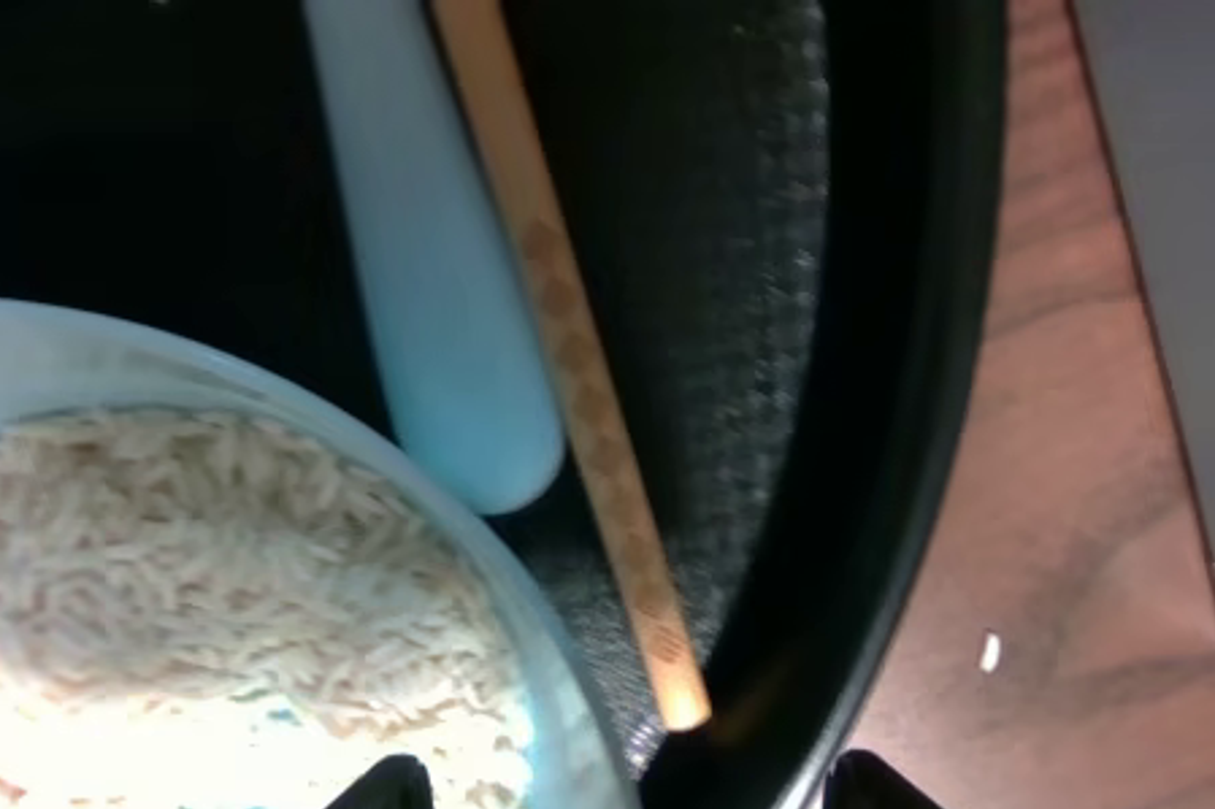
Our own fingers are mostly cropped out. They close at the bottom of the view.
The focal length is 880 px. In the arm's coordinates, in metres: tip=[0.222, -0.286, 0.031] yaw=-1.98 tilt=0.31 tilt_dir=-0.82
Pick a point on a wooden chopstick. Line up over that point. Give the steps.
Wooden chopstick: pixel (653, 585)
Where the gripper would land: (594, 676)
Error right in the picture ≈ 0.008 m
Error up in the picture ≈ 0.014 m
Picture right, in the arm's axes = (cos(yaw), sin(yaw)) = (cos(-1.98), sin(-1.98)) = (-0.398, -0.917)
Picture up, in the arm's axes = (-sin(yaw), cos(yaw)) = (0.917, -0.398)
Move = error right × picture right + error up × picture up = 0.008 × (-0.398, -0.917) + 0.014 × (0.917, -0.398) = (0.010, -0.013) m
Goal = tip + move = (0.222, -0.286) + (0.010, -0.013) = (0.232, -0.299) m
Distance to move = √(0.010² + (-0.013)²) = 0.016 m
Already lined up (within 0.02 m)? 0.016 < 0.02, so yes
